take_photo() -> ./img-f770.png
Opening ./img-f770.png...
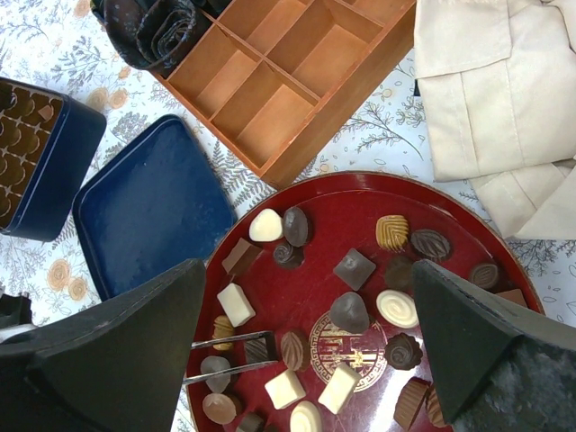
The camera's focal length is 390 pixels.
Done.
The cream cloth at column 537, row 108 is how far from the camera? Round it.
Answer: 11 inches
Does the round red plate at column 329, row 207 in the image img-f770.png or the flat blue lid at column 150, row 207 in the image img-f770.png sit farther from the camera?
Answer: the flat blue lid
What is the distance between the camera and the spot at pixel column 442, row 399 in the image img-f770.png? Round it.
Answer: 4 inches
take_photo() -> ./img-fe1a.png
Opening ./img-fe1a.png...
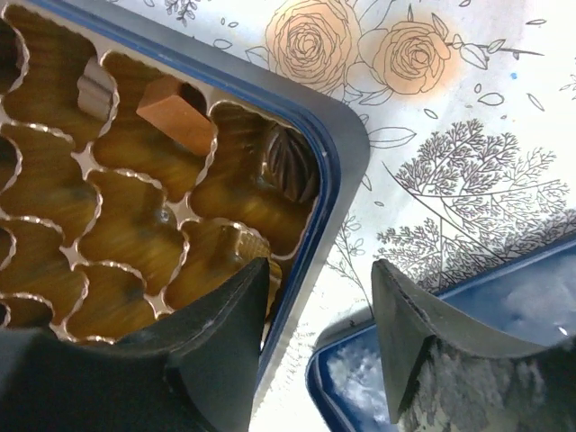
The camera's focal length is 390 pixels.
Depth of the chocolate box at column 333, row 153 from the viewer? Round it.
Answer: 4 inches
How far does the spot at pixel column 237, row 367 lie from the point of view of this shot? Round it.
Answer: 3 inches
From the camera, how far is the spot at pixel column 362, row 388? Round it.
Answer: 8 inches
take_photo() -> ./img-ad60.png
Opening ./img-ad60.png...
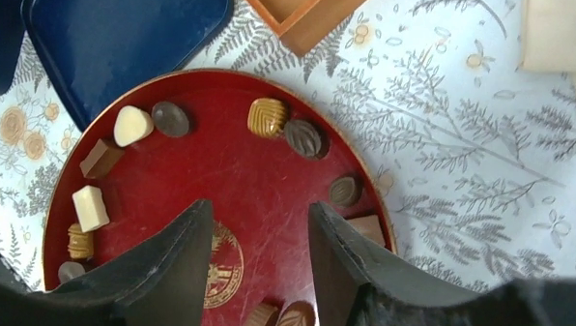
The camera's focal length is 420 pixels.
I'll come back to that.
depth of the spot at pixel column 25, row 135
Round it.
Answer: 16 inches
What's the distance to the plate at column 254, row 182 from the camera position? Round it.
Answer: 13 inches
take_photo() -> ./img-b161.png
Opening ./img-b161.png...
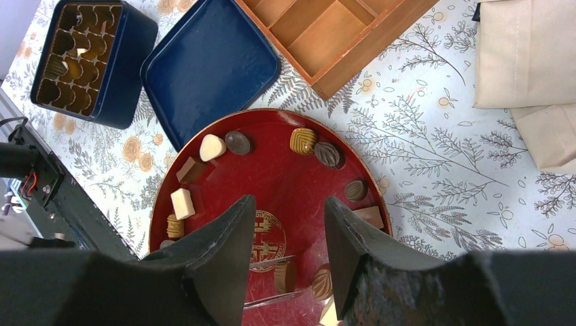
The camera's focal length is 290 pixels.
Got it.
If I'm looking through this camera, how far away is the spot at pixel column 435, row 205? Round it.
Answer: 11 inches
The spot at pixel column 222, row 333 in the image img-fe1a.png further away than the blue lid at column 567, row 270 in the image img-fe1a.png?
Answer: no
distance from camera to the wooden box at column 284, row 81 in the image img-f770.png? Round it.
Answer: 15 inches
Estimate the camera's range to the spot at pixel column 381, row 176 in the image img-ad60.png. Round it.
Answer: 12 inches
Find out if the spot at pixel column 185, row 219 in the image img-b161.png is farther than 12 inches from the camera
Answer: yes
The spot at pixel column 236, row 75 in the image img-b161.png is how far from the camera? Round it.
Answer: 15 inches
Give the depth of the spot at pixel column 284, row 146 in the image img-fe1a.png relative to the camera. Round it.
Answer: 6 inches
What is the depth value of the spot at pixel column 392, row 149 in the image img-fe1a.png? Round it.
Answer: 6 inches
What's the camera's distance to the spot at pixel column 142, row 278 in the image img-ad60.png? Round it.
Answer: 3 inches
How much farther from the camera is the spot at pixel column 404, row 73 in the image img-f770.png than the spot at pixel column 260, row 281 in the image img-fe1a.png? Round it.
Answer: 10 inches
